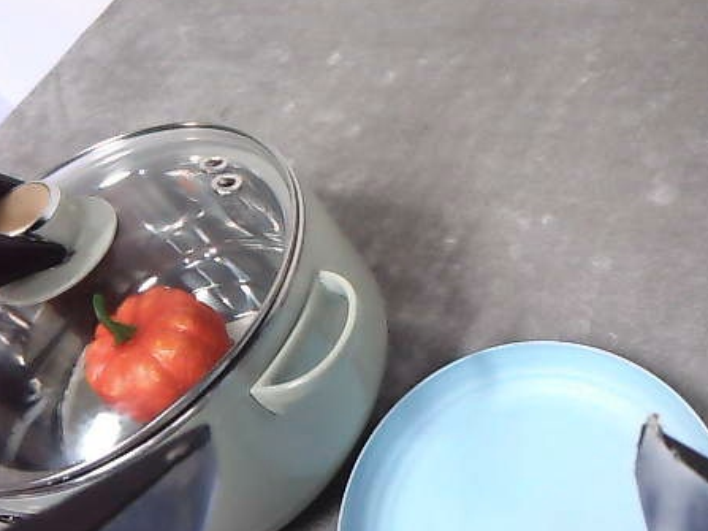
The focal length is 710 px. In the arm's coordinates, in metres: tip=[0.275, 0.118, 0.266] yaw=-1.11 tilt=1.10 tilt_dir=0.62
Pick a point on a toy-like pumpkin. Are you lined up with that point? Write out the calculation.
Toy-like pumpkin: at (154, 352)
Spot straight below the gripper: below the image
Offset right in the image ≈ -0.194 m
Offset up in the image ≈ 0.160 m
Image right, in the arm's axes = (cos(yaw), sin(yaw)) = (cos(-1.11), sin(-1.11)) = (0.445, -0.896)
Image up, in the arm's axes = (-sin(yaw), cos(yaw)) = (0.896, 0.445)
Move = offset right × image right + offset up × image up = -0.194 × (0.445, -0.896) + 0.160 × (0.896, 0.445) = (0.057, 0.245) m
Goal = tip + move = (0.275, 0.118) + (0.057, 0.245) = (0.332, 0.363) m
Distance to move = √(0.057² + 0.245²) = 0.252 m
Lined up (within 0.02 m)? 0.252 ≥ 0.02, so no
